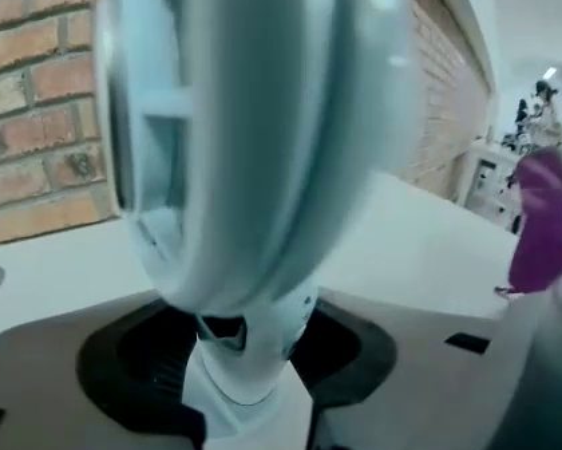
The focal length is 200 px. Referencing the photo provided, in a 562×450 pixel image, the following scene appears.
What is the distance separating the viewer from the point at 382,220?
312mm

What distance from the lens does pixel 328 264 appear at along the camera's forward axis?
0.237 meters

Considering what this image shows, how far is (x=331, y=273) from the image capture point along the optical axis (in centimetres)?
22.6

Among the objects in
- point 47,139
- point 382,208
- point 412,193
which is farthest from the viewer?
point 412,193

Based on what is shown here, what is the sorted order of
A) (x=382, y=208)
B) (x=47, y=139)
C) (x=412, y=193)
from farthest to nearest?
(x=412, y=193)
(x=382, y=208)
(x=47, y=139)

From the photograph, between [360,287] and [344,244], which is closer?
[360,287]

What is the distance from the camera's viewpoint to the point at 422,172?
0.810 metres

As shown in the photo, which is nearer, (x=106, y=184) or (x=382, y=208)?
(x=106, y=184)

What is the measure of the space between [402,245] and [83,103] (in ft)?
1.471

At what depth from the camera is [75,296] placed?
0.142m

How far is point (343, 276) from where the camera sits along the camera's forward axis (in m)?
0.224

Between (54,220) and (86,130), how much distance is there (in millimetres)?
146

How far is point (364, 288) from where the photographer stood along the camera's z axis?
0.213 meters

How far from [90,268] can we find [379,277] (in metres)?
0.326

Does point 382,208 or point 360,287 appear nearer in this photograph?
point 360,287

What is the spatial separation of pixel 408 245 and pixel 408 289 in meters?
0.079

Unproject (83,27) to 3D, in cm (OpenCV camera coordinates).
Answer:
(-21.9, -22.6, 9.2)

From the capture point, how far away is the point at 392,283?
0.714ft

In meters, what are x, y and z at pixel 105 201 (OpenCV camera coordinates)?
(-0.245, -0.024, 0.218)

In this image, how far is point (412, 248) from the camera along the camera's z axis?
0.262 metres

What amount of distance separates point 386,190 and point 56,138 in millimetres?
546

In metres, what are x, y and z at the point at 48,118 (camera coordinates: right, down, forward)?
(-0.277, -0.119, 0.121)

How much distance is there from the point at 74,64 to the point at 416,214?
0.541 metres
